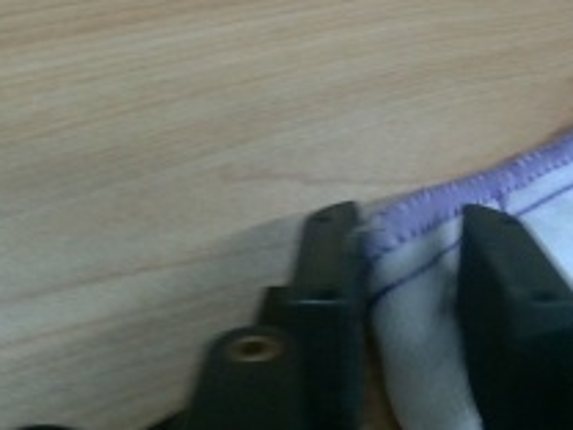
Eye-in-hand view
Work out how far the spot at pixel (x=552, y=186) is from the spot at pixel (x=486, y=398). Answer in centimeters. No need to be exact.

It comes to 5 centimeters.

Is the spot at pixel (x=365, y=343) farther from the camera than the spot at pixel (x=320, y=117), or is it the other way around?

The spot at pixel (x=320, y=117) is further away.

Report the depth value at the spot at pixel (x=23, y=186). Answer in centimeters. No need to be exact.

Its depth is about 11 centimeters.

Report the point-to-point distance between the spot at pixel (x=320, y=117) and the spot at pixel (x=114, y=1). Answer in centimeters. No need to be exact.

Straight line: 5 centimeters.

closer to camera: the spot at pixel (x=486, y=398) or the spot at pixel (x=97, y=403)?

Should be the spot at pixel (x=486, y=398).

How far apart are the spot at pixel (x=97, y=403) and the spot at pixel (x=23, y=186) in real space, point to point? Answer in centimeters. No need to be exact.

roughly 4 centimeters

